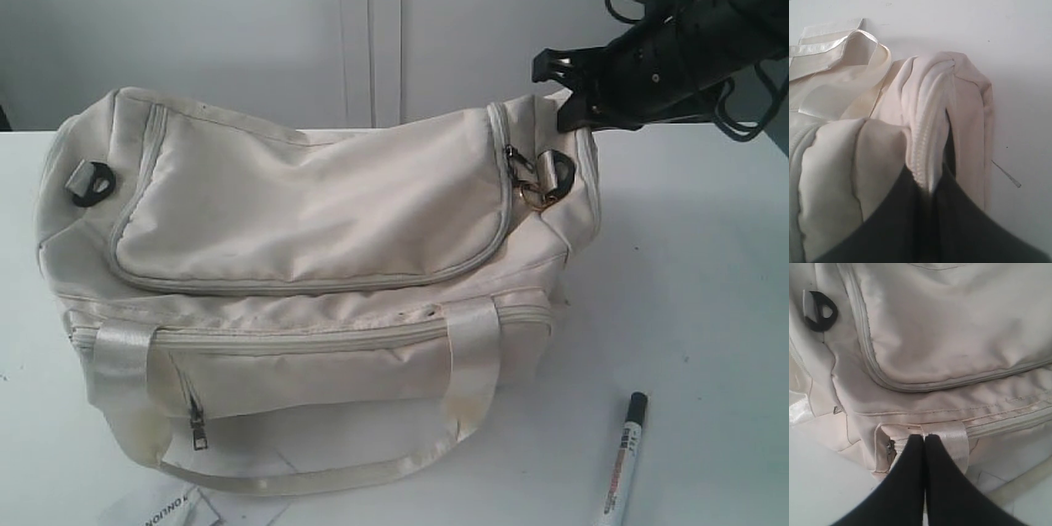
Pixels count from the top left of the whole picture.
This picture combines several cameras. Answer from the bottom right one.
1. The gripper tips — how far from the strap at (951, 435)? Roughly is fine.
11 cm.
